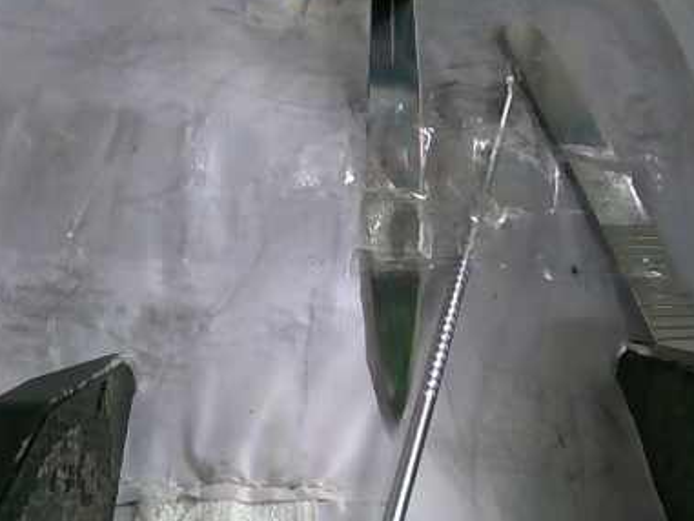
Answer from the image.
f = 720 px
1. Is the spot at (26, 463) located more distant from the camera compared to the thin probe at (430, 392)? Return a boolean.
False
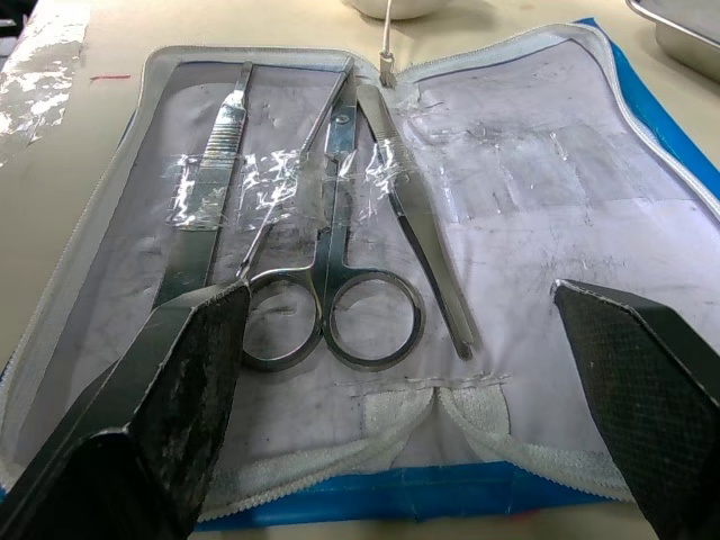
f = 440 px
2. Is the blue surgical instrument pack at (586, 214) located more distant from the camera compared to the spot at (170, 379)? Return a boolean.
True
